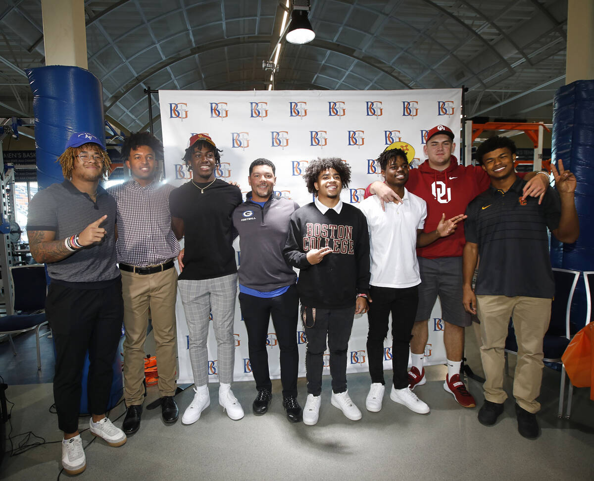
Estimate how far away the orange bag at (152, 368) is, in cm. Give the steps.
Edges: (149, 353), (152, 386)
Actual span ≈ 30.2 cm
Apparent span = √((152 − 149)² + (386 − 353)²) = 33 px
Focal length ≈ 340 px
Depth = focal length × actual span ÷ apparent span = 340 × 30.2 ÷ 33 = 311.2 cm
